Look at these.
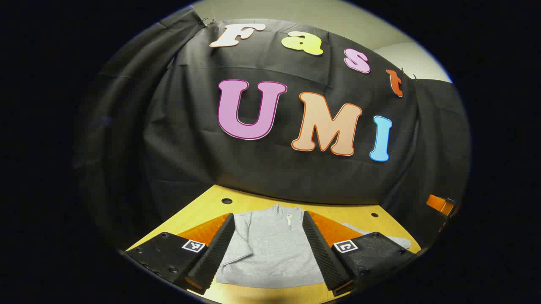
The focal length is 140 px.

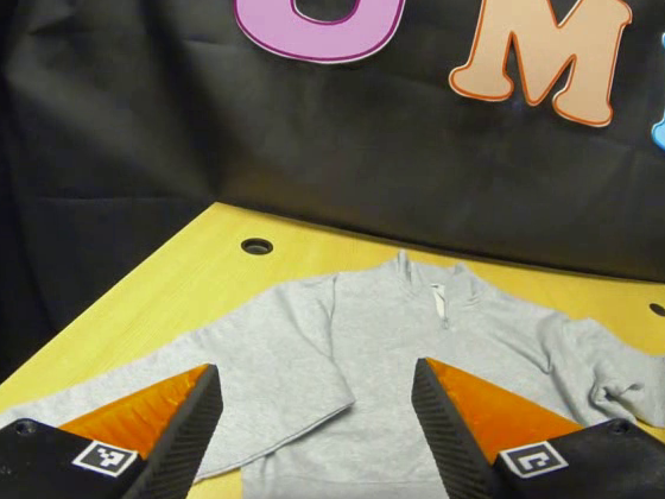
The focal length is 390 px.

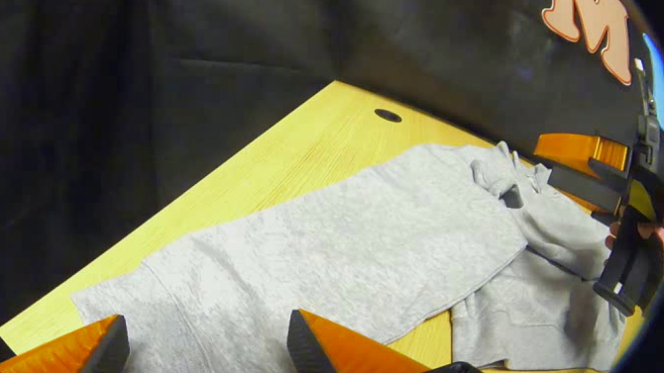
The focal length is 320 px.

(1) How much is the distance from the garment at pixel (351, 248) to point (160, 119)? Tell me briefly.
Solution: Close to 59.1 cm.
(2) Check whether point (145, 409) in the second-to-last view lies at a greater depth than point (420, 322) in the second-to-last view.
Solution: nope
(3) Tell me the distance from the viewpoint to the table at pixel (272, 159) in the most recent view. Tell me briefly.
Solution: The depth is 35.0 cm.
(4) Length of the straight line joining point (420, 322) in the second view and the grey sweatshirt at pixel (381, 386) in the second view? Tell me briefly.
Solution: roughly 14.5 cm
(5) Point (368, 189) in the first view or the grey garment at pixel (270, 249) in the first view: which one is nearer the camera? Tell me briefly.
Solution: Going with the grey garment at pixel (270, 249) in the first view.
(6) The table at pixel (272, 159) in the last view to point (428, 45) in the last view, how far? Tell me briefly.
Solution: About 46.3 cm apart.
